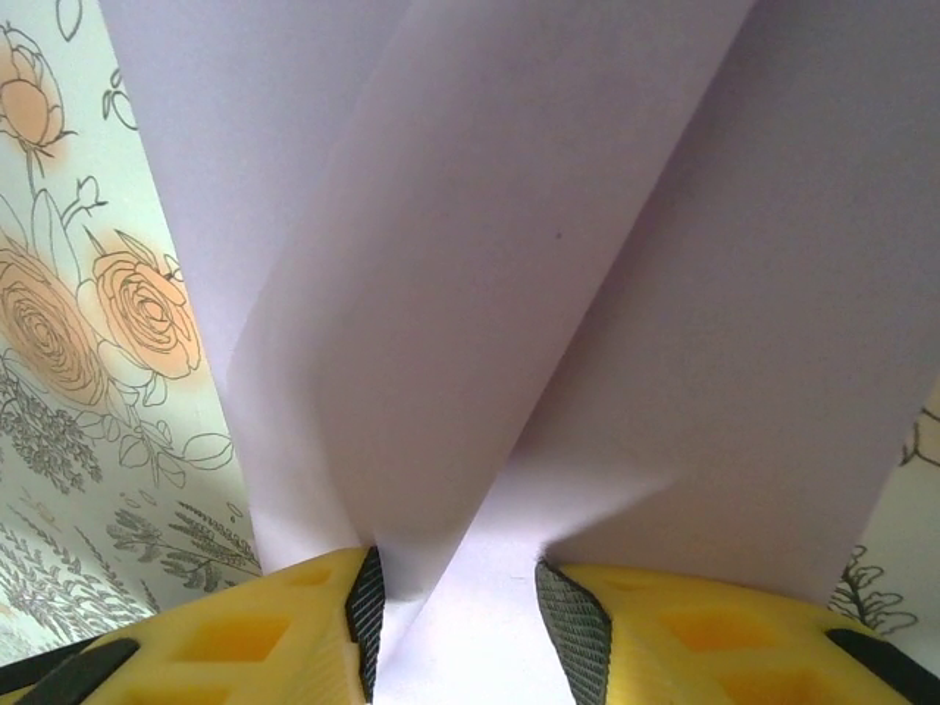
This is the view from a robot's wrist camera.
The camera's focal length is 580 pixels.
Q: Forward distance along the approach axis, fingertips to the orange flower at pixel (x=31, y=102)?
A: Around 3.2 cm
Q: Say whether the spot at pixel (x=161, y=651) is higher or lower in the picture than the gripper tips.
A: Lower
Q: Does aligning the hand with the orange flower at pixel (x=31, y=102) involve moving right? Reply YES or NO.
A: NO
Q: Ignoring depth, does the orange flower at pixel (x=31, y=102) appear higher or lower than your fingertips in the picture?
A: Higher
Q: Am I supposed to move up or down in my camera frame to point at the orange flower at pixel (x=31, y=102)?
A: Up
